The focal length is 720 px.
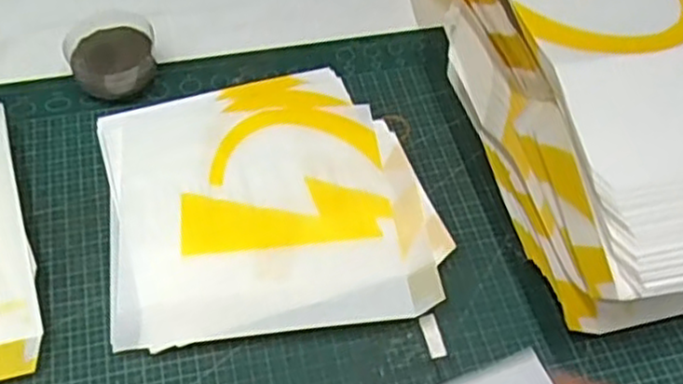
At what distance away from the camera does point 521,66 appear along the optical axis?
45.2 centimetres

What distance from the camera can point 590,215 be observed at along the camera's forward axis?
39.1cm

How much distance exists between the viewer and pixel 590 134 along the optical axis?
385 mm

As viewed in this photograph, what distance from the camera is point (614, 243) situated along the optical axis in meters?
0.377

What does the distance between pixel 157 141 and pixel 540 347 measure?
283 mm

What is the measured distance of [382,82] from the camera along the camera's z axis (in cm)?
55.4

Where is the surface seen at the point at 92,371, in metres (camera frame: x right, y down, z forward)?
(-0.141, 0.102, 0.408)

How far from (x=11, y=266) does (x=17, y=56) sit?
0.219 meters

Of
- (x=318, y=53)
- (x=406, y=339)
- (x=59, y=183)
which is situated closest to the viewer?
(x=406, y=339)

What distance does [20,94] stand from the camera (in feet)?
1.731

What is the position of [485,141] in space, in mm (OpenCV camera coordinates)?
(99, -35, 492)

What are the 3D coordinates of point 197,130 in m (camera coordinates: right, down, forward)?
(-0.101, -0.043, 0.502)

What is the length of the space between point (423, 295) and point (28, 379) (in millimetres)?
229

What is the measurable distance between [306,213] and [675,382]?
24.4 cm

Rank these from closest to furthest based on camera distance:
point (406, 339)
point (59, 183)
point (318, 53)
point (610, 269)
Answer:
point (610, 269) → point (406, 339) → point (59, 183) → point (318, 53)

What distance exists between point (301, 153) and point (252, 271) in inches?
3.75

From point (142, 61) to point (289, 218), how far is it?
0.163 meters

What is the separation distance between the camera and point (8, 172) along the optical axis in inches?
18.00

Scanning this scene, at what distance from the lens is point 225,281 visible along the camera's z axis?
43.8 centimetres

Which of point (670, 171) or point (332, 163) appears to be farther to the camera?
point (332, 163)

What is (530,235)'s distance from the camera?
1.473ft

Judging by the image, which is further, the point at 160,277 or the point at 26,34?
the point at 26,34

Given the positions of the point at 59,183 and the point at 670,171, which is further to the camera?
the point at 59,183
